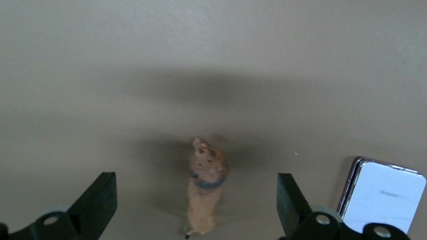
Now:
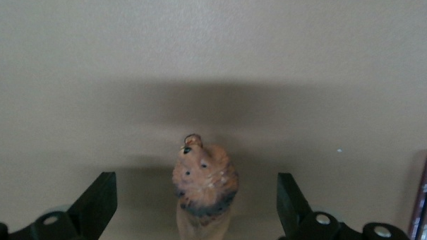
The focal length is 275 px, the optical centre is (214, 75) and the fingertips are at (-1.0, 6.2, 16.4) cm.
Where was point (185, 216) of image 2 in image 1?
[195, 189]
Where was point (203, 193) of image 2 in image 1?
[209, 176]
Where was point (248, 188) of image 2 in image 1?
[234, 176]
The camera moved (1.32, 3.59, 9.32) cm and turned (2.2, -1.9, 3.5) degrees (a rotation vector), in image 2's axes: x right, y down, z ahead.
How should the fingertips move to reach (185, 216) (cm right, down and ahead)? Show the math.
Match in image 1: (195, 189)
Lens distortion: small, but the shift is too small to rely on once the turn is undone
Depth ≈ 14.8 cm
Right of the camera = (x - centre x) · depth / focal length = (185 - 214) · 14.8 / 275 = -1.6 cm
Down from the camera = (y - centre y) · depth / focal length = (216 - 75) · 14.8 / 275 = 7.6 cm
Offset = (right, down, depth) - fingertips = (-1.6, 7.6, 14.8) - (-1.0, 6.2, 16.4) = (-0.6, 1.4, -1.6) cm
Would closing now pinch that exact spot? maybe
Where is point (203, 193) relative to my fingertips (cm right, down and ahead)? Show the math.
Match in image 1: (209, 176)
Lens distortion: small
Corrected for the turn = (209, 176) rotated by (-2.2, 1.9, -3.5) degrees = (225, 188)
Shift in x = 225 - 203 = 22 px
Pixels from centre = 225 - 214 = 11 px
Depth = (focal length · move right - pixels from centre · move ahead) / shift = (275 · 1.32 - 11 · 9.32) / 22 = (363 - 102.52) / 22 = 260.48 / 22 = 11.8 cm
Right of the camera = (x - centre x) · depth / focal length = (203 - 214) · 11.8 / 275 = -0.5 cm
Down from the camera = (y - centre y) · depth / focal length = (193 - 75) · 11.8 / 275 = 5.1 cm
Offset = (right, down, depth) - fingertips = (-0.5, 5.1, 11.8) - (-1.0, 6.2, 16.4) = (0.5, -1.1, -4.6) cm
Would closing now pinch that exact spot? maybe
